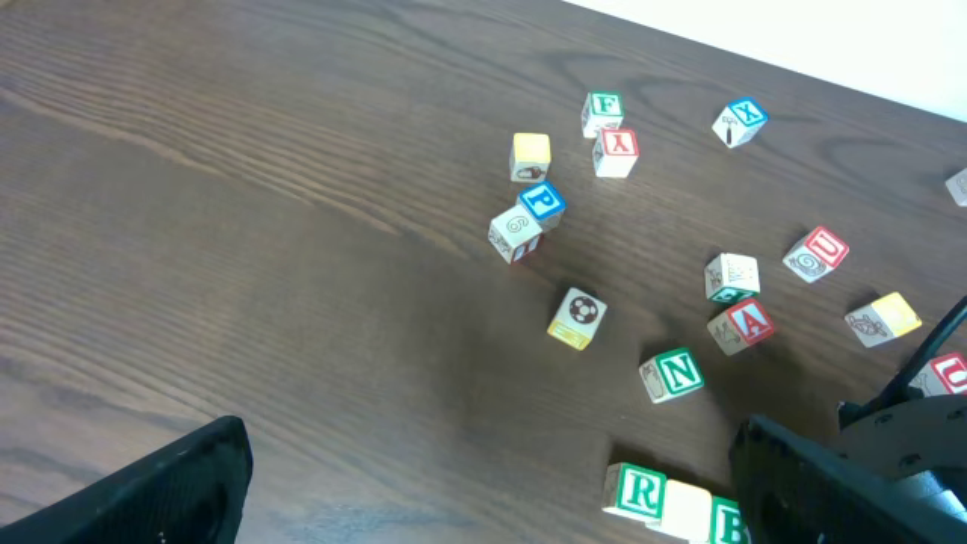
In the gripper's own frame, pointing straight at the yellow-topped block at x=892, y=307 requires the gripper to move down.
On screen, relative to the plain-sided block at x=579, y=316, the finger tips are lower.
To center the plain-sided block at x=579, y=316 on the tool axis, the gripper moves 6.7 centimeters to the right and 11.2 centimeters down.
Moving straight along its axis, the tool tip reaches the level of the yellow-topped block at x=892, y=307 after 25.9 centimeters.
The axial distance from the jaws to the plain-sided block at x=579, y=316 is 23.4 centimeters.
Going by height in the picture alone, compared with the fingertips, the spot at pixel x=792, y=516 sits lower.
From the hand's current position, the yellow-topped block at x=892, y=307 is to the right.
